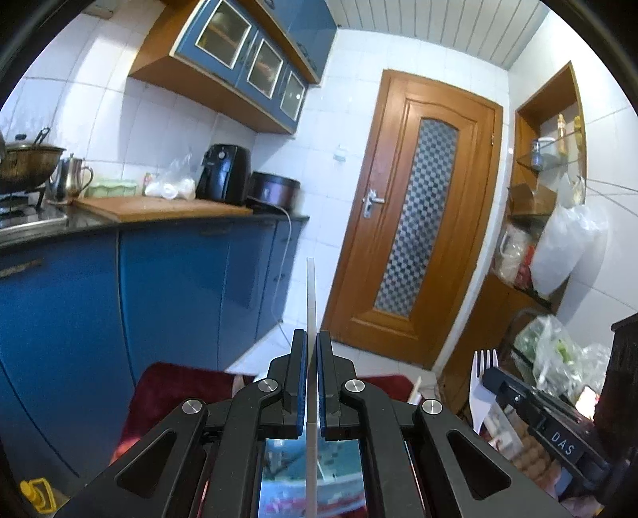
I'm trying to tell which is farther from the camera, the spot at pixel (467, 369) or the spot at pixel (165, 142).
the spot at pixel (467, 369)

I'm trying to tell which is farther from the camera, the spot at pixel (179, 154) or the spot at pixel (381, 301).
the spot at pixel (381, 301)

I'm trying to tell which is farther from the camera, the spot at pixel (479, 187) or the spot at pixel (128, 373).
the spot at pixel (479, 187)

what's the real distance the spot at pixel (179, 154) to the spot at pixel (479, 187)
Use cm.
172.0 centimeters

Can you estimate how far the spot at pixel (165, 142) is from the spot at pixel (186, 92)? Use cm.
26.3 centimeters

